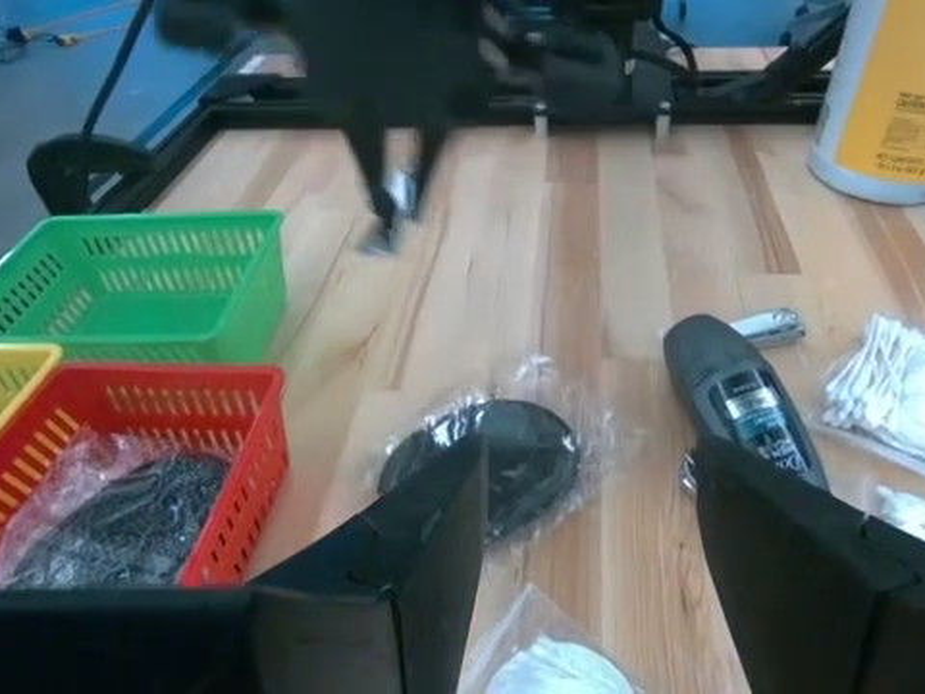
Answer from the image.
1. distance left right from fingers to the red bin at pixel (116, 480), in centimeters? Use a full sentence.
The lateral move that lines the hand up with the red bin at pixel (116, 480) is 20.2 cm left.
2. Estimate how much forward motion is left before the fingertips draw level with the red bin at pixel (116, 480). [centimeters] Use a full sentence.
Ignoring sideways offset, the red bin at pixel (116, 480) is ahead of the fingertips along the gripper's pointing direction by 14.3 cm.
